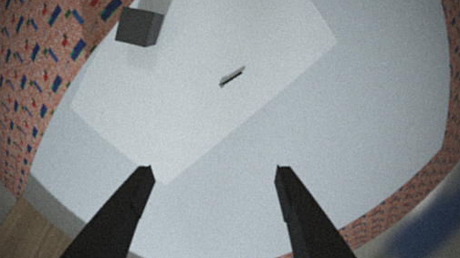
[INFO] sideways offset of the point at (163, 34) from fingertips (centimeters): 7.8 to the left
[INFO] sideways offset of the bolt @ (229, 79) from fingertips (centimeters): 1.1 to the right
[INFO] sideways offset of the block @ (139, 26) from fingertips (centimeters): 9.3 to the left
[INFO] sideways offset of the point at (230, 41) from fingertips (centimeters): 1.2 to the right
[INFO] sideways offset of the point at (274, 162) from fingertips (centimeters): 9.5 to the right
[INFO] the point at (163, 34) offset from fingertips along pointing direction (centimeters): 17.3
